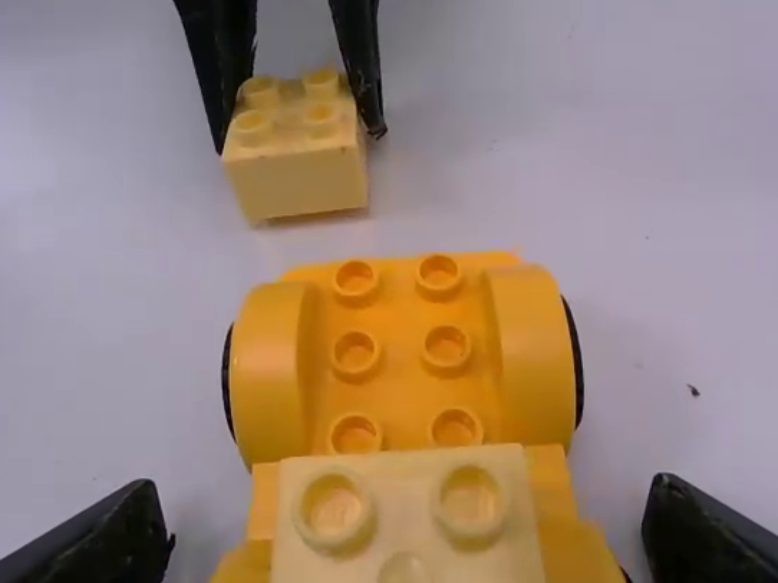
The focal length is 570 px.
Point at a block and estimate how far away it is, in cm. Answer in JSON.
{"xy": [292, 157], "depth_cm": 13.3}
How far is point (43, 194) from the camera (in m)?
0.163
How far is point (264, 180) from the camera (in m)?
0.137
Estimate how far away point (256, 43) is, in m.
0.200
